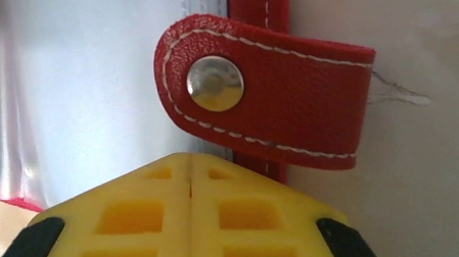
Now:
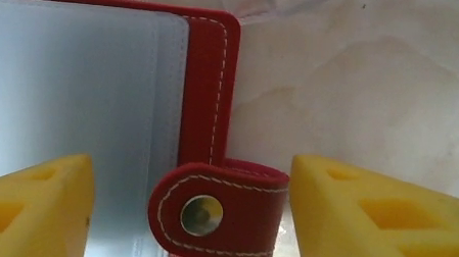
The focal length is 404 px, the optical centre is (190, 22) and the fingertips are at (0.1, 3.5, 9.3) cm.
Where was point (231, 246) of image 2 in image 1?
[264, 132]
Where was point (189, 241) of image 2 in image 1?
[205, 117]
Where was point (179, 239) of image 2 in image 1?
[192, 114]
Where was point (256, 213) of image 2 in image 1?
[300, 89]
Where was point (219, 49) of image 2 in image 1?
out of view
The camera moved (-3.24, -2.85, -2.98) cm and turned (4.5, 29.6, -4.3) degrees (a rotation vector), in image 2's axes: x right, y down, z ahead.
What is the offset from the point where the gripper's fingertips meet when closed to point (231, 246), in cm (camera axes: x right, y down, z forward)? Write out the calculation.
In image 1: (264, 132)
Lens distortion: small
Corrected for the turn = (264, 132) rotated by (-4.5, -29.6, 4.3) degrees = (38, 171)
Parallax in x = 38 − 231 = -193 px
Pixels from centre = 38 − 190 = -152 px
Depth = (focal length × move right − pixels from centre × move ahead) ÷ parallax = (404 × (-3.24) − (-152) × (-2.98)) ÷ (-193) = (-1308.96 − 452.96) ÷ (-193) = -1761.92 ÷ (-193) = 9.1 cm
Right of the camera = (x − centre x) × depth ÷ focal length = (231 − 190) × 9.1 ÷ 404 = 0.9 cm
Down from the camera = (y − centre y) × depth ÷ focal length = (246 − 22) × 9.1 ÷ 404 = 5.0 cm
From the fingertips = (right, down, depth) − fingertips = (0.9, 5.0, 9.1) − (0.1, 3.5, 9.3) = (0.8, 1.5, -0.2) cm
Between the fingers? maybe
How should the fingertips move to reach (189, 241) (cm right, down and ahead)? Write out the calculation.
In image 1: (205, 117)
Lens distortion: small
Corrected for the turn = (205, 117) rotated by (-4.5, -29.6, 4.3) degrees = (-33, 159)
Parallax in x = -33 − 189 = -222 px
Pixels from centre = -33 − 190 = -223 px
Depth = (focal length × move right − pixels from centre × move ahead) ÷ parallax = (404 × (-3.24) − (-223) × (-2.98)) ÷ (-222) = (-1308.96 − 664.54) ÷ (-222) = -1973.5 ÷ (-222) = 8.9 cm
Right of the camera = (x − centre x) × depth ÷ focal length = (189 − 190) × 8.9 ÷ 404 = 0.0 cm
Down from the camera = (y − centre y) × depth ÷ focal length = (241 − 22) × 8.9 ÷ 404 = 4.8 cm
From the fingertips = (right, down, depth) − fingertips = (0.0, 4.8, 8.9) − (0.1, 3.5, 9.3) = (-0.1, 1.3, -0.4) cm
Between the fingers? maybe
